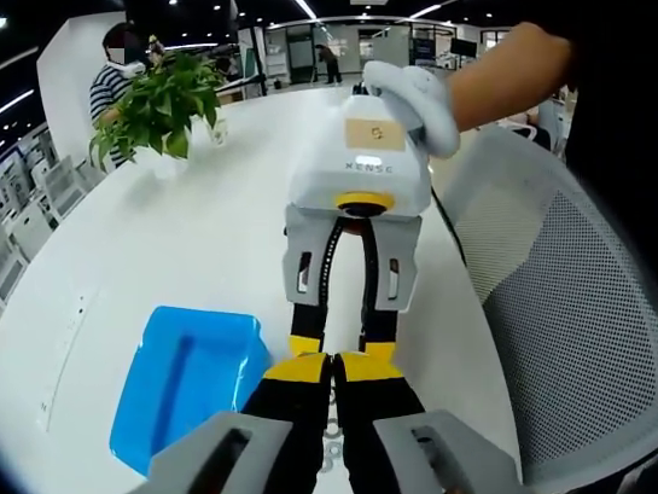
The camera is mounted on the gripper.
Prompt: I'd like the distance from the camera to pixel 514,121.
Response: 138.4 cm

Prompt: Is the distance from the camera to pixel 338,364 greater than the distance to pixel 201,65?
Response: No

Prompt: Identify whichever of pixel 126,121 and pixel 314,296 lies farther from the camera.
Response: Pixel 126,121

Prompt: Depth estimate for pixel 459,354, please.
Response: 21.0 cm

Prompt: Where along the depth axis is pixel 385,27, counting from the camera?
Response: 413.1 cm

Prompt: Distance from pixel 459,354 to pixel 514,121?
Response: 203.6 cm

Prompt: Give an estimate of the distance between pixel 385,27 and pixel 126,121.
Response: 627.7 cm

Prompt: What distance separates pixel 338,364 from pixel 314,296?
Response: 6.2 cm

